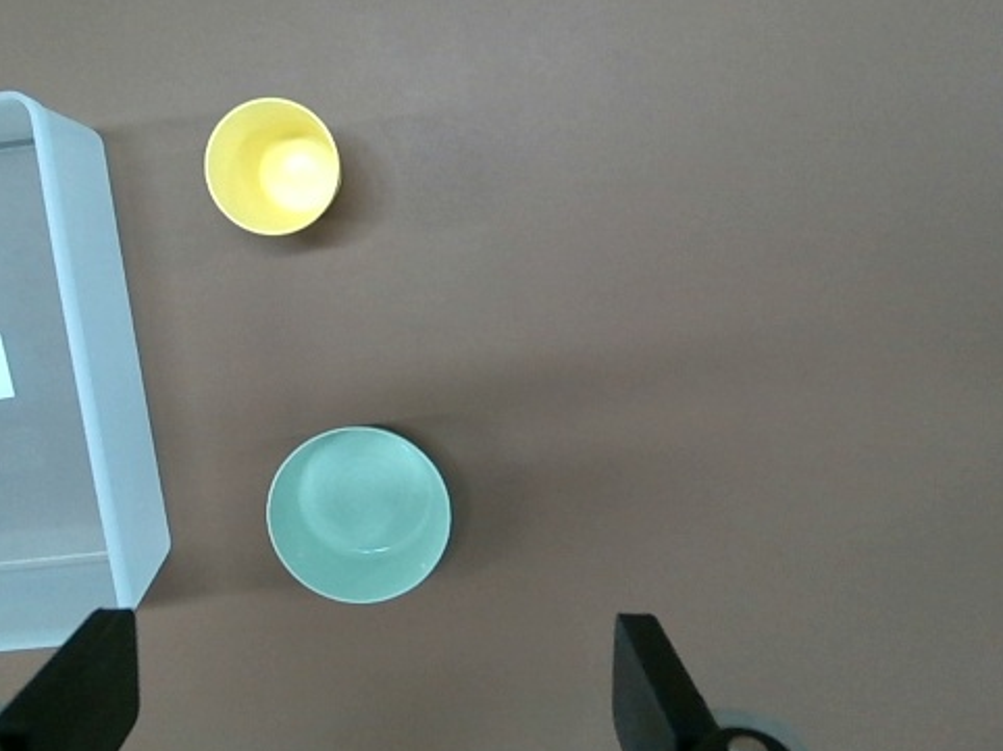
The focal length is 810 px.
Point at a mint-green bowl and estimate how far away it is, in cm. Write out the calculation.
Location: (356, 500)
Opposite edges: (295, 451), (423, 579)
Span in pixels = √((423 − 295)² + (579 − 451)²) = 181 px
Physical span ≈ 12.4 cm
Depth = focal length × physical span / span in pixels = 810 × 12.4 / 181 = 55.5 cm
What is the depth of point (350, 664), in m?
0.599
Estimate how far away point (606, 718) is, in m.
0.598
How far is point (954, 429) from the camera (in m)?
0.555
